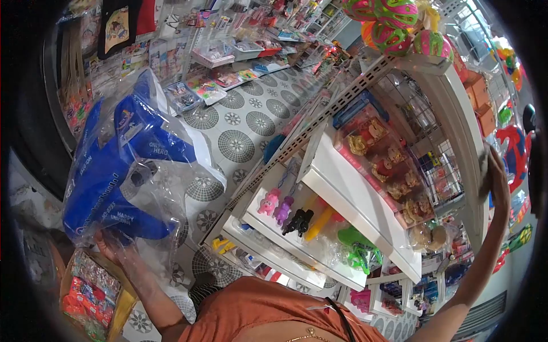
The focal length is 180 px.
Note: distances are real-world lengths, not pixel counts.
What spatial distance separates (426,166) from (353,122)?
0.40m

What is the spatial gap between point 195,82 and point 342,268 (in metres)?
1.99

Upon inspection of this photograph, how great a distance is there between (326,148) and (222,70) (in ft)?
6.78

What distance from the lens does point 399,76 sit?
0.38 meters

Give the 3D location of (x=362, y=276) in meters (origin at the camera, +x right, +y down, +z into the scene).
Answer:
(0.403, 0.486, 0.644)

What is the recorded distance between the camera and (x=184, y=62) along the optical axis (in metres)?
1.20

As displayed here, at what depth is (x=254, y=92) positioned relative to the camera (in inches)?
85.32

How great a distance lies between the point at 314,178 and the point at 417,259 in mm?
581

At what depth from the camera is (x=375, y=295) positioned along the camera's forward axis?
3.554 feet

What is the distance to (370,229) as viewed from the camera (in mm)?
345

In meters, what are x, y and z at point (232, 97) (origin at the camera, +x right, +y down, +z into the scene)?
(-0.525, -0.899, 1.884)

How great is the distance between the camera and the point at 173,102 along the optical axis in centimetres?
121.8

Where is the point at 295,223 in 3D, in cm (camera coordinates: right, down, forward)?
(6.2, 16.9, 57.3)

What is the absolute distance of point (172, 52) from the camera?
0.96 meters

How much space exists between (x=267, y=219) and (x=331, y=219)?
0.894 ft

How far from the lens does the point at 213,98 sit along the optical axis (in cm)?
157.7

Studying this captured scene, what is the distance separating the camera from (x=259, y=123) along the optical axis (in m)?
1.95
